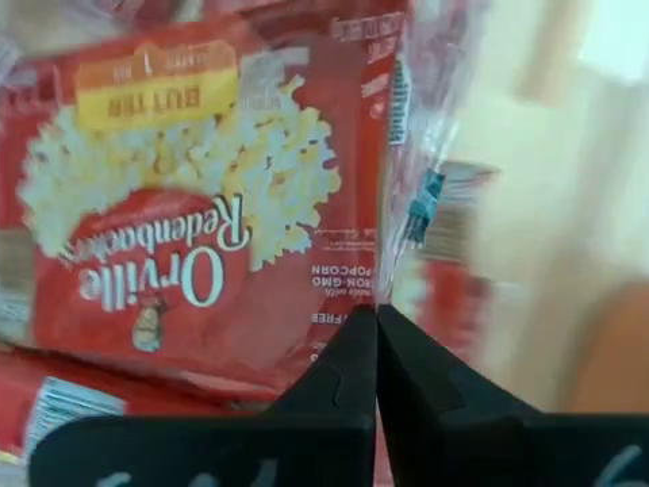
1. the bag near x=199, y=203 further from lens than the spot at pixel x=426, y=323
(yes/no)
no
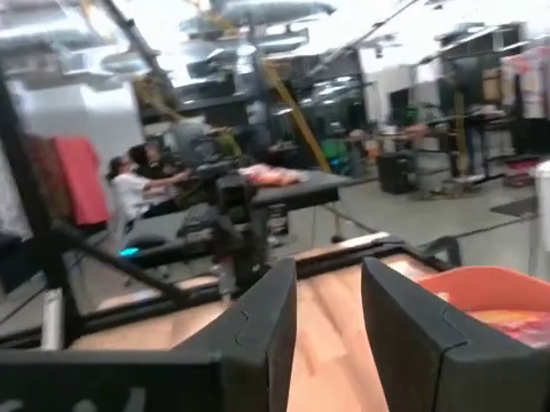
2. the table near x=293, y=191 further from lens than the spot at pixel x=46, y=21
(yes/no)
no
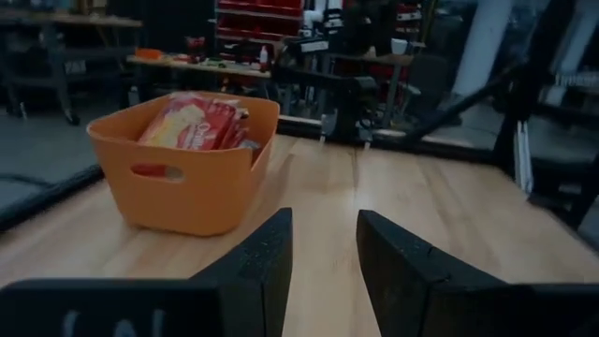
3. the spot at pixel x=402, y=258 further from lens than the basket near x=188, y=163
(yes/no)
no
